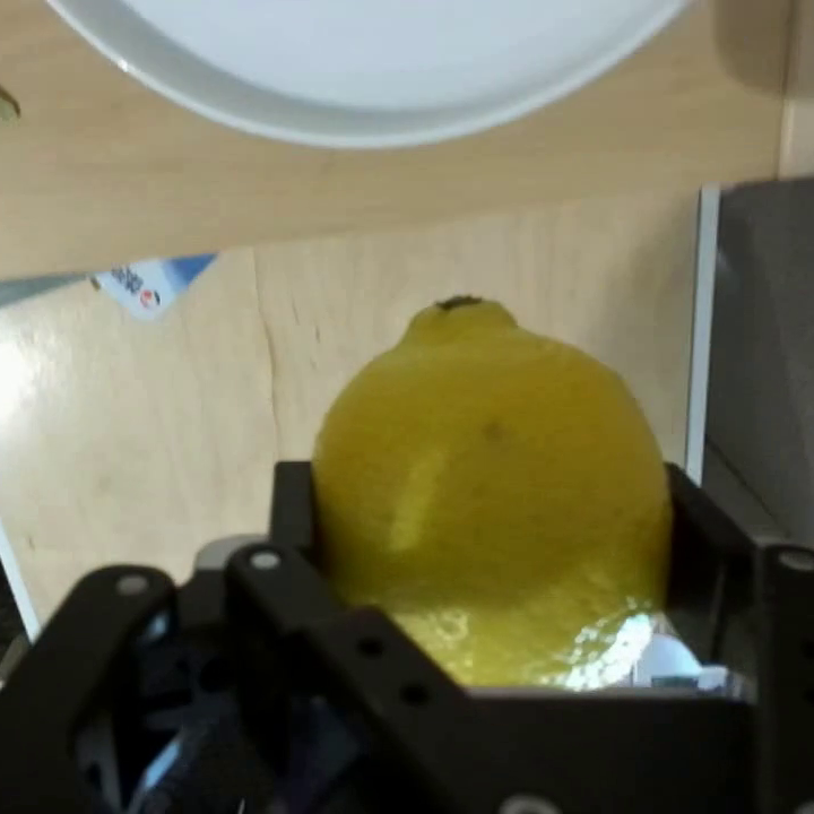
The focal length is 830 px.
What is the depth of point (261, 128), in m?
0.266
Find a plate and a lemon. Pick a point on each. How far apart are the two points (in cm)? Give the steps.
Plate: at (360, 75), depth ≈ 26.9 cm
Lemon: at (491, 484), depth ≈ 13.0 cm
Offset across the image ≈ 12.2 cm
Depth offset = 26.9 − 13.0 = 13.9 cm
Straight-line distance = √(offset across the image² + depth offset²) = √(12.2² + 13.9²) = 18.5 cm
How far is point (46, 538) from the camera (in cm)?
41.0
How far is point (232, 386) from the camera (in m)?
0.370
